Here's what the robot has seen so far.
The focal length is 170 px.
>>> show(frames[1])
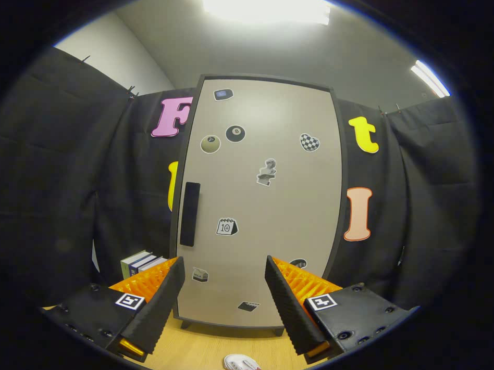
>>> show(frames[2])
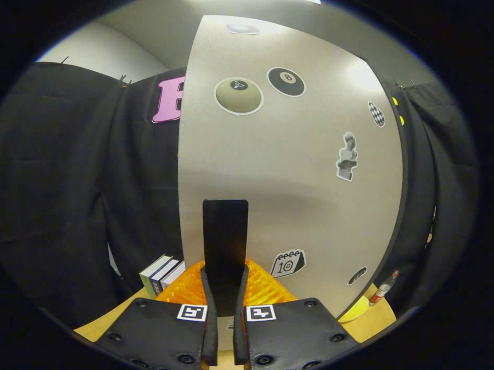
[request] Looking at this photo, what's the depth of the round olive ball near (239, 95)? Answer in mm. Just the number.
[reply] 153
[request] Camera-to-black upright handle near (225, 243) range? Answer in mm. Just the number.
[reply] 129
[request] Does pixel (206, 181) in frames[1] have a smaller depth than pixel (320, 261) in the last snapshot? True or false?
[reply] false
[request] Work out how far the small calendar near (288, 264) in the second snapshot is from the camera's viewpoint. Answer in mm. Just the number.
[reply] 179
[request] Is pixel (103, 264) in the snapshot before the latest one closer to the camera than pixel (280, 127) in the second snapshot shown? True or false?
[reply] false
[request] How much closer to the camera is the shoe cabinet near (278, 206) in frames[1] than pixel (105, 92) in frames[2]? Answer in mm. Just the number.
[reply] 299
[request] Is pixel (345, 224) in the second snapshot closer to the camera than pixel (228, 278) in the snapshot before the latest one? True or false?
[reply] true
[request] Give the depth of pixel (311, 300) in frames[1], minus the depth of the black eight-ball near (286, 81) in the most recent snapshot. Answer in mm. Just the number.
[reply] -96
